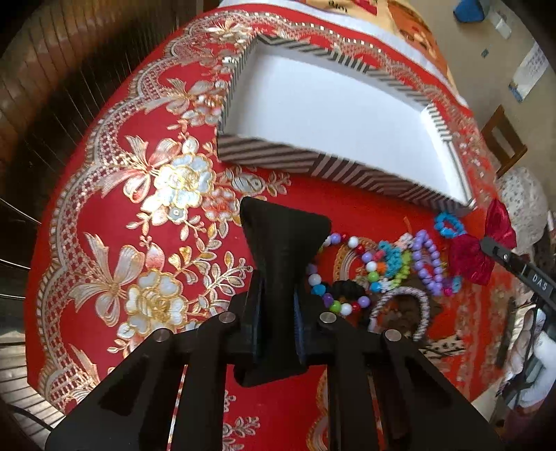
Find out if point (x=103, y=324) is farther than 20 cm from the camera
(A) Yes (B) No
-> B
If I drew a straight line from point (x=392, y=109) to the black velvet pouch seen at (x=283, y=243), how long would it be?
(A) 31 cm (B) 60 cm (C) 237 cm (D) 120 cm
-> A
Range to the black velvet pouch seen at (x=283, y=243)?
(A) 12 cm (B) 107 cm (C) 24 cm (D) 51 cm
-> A
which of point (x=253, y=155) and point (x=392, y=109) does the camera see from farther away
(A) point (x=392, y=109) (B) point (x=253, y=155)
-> A
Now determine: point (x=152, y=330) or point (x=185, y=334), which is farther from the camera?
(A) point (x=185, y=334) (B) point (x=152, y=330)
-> B
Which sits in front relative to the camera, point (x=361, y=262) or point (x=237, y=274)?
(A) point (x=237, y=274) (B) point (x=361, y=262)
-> A
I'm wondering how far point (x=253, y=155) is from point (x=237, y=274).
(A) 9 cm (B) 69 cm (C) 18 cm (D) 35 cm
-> A
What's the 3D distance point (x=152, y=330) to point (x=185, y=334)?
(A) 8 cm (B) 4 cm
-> A
